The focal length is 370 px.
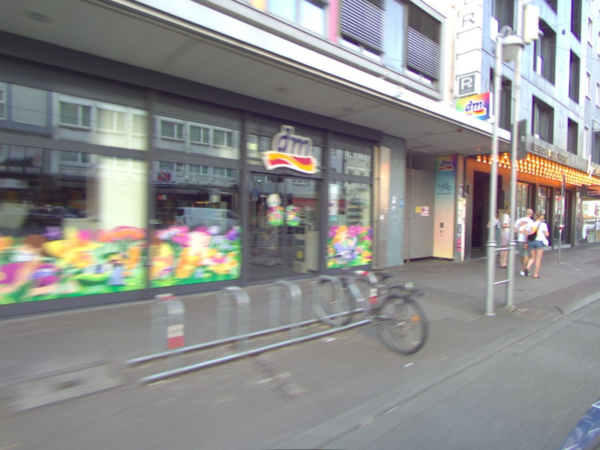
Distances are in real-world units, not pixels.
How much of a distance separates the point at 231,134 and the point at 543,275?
873 cm

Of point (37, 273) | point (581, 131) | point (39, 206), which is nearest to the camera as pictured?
point (37, 273)

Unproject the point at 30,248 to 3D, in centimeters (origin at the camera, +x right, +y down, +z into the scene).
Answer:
(-351, 29, 491)

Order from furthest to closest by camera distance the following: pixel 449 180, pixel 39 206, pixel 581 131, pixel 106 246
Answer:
pixel 581 131
pixel 449 180
pixel 39 206
pixel 106 246

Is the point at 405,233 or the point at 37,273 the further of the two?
the point at 405,233

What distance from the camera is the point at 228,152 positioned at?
23.6 ft

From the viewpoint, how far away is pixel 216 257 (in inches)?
259

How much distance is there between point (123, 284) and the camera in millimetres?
5641

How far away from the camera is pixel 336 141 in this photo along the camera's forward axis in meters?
8.36

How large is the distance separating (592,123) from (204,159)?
25046mm

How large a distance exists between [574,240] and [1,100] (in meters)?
24.7

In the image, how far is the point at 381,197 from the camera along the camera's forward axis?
9241 millimetres

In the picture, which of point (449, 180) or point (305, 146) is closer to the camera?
point (305, 146)

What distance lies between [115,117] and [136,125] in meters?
0.31

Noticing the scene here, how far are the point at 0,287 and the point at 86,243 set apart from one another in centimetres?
106

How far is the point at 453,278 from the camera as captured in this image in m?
8.93

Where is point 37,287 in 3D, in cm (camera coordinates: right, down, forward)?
(-345, 79, 495)

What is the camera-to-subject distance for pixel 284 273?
767 cm

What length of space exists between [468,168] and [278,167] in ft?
26.2

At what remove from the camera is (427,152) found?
13.0 m

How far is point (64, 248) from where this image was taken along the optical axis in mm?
5164

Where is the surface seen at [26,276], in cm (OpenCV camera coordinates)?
(-354, 65, 488)

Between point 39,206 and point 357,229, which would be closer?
point 357,229
